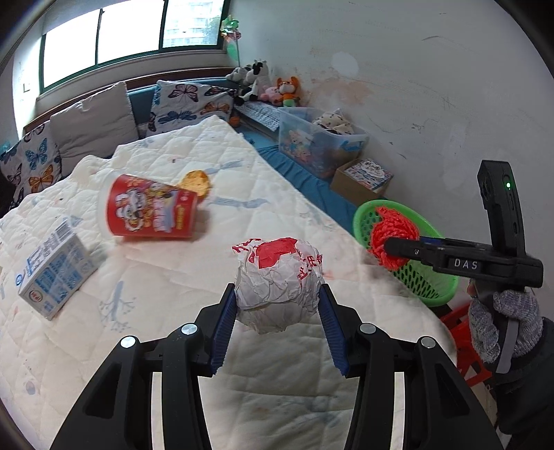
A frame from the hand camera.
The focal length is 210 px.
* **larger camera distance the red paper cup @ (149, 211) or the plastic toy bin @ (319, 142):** the plastic toy bin
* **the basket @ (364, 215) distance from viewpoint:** 41 centimeters
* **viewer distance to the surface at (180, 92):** 108 centimeters
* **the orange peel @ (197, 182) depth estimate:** 31 centimeters
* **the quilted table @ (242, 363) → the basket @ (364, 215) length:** 36 centimeters
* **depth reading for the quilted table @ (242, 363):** 16 centimeters
